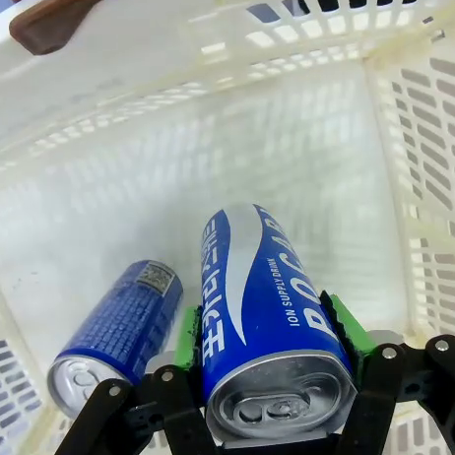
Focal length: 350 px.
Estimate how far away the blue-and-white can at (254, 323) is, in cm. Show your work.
Actual span ~ 4.6 cm
Edge pixels: (201, 332), (325, 312)
Span in pixels = sqrt((325 - 201)**2 + (332 - 312)**2) = 126 px
Distance from the camera = focal length * actual span / span in pixels = 350 * 4.6 / 126 = 12.8 cm
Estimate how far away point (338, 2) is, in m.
0.103
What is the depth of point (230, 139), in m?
0.249
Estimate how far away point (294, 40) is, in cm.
14.3
